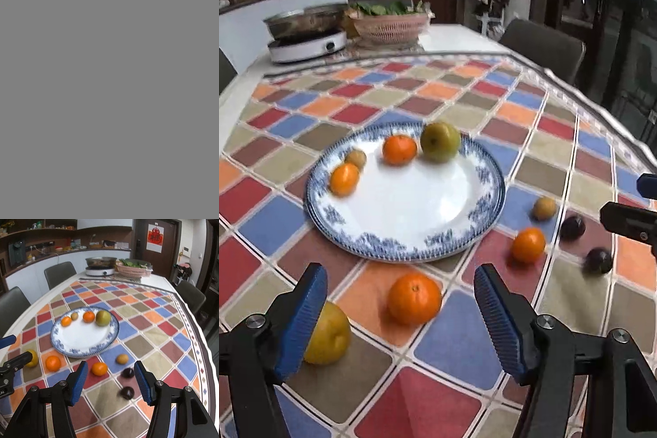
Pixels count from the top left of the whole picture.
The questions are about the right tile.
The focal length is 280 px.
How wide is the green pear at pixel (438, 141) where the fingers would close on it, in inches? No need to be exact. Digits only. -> 2
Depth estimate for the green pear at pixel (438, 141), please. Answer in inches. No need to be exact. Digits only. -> 12
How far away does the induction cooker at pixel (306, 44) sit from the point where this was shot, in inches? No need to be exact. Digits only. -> 25
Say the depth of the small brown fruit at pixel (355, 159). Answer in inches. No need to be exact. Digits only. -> 12
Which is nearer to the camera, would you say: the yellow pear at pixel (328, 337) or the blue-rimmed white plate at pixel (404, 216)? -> yellow pear
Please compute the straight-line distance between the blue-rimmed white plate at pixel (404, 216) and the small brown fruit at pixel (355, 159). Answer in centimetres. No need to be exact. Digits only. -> 9
